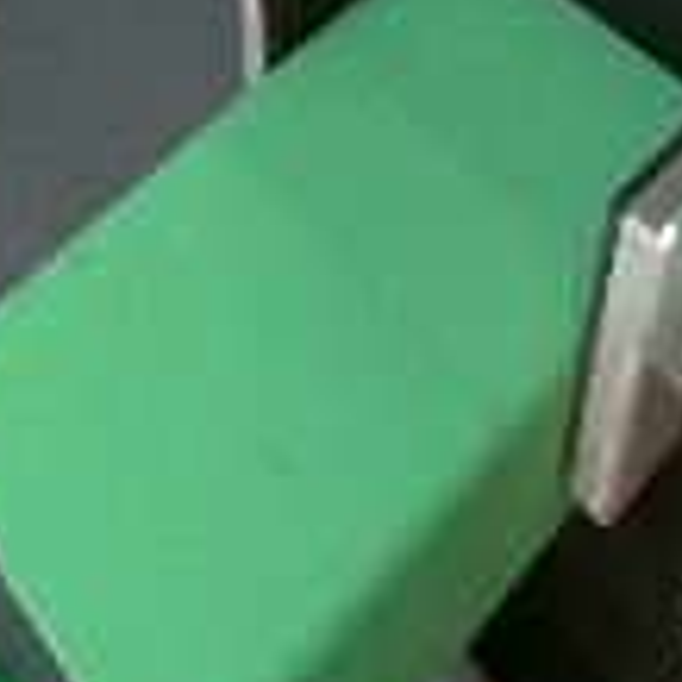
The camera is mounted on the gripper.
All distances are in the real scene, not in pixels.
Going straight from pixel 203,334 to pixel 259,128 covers 3.0 cm.
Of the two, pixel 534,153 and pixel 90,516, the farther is pixel 534,153.
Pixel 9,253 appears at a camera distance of 34.5 cm.
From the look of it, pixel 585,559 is 21.3 cm from the camera.
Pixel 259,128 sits 15.1 cm from the camera.
